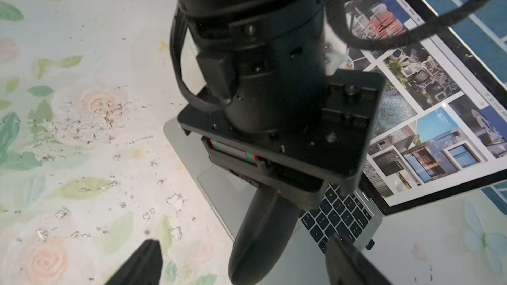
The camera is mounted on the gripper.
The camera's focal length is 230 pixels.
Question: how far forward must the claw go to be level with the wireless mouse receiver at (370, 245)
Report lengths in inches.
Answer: around 6.8 inches

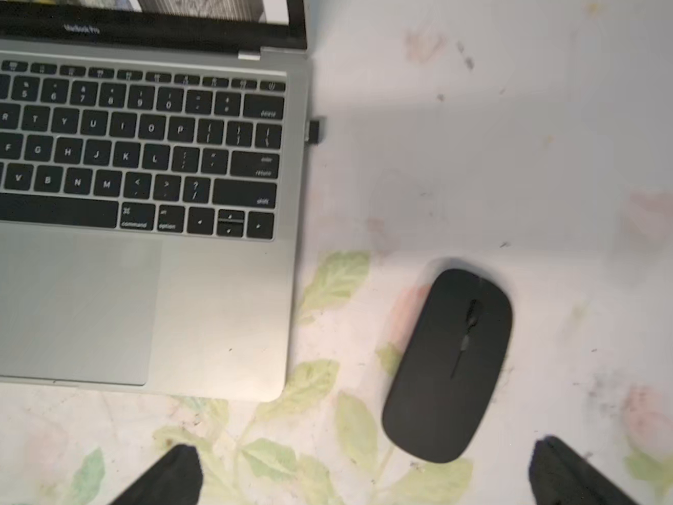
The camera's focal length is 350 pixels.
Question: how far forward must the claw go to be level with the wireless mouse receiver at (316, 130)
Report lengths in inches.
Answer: around 7.3 inches

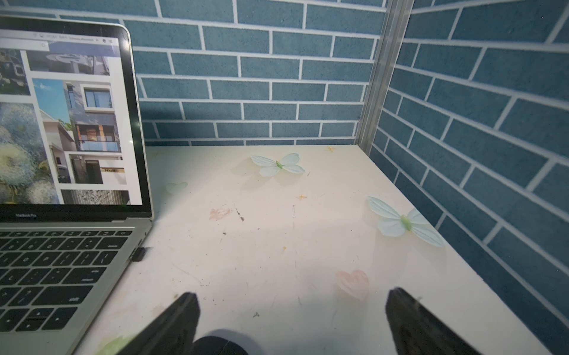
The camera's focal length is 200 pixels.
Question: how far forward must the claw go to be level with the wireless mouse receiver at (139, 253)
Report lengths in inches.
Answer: around 4.0 inches

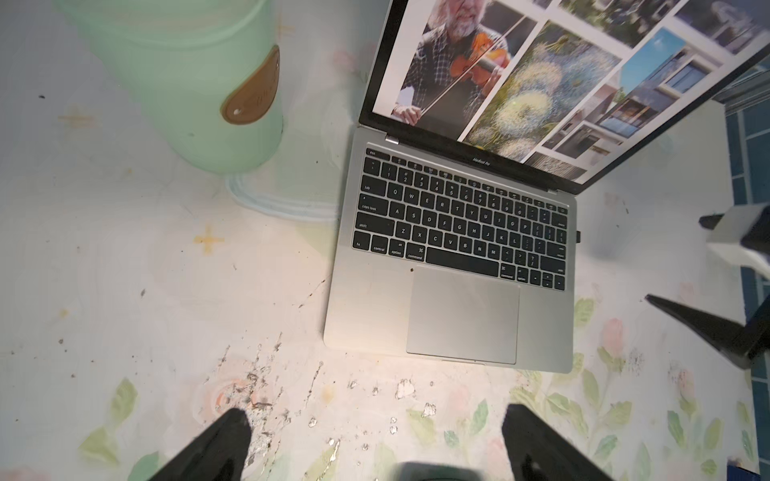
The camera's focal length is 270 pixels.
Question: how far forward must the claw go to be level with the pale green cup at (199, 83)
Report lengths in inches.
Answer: around 4.2 inches

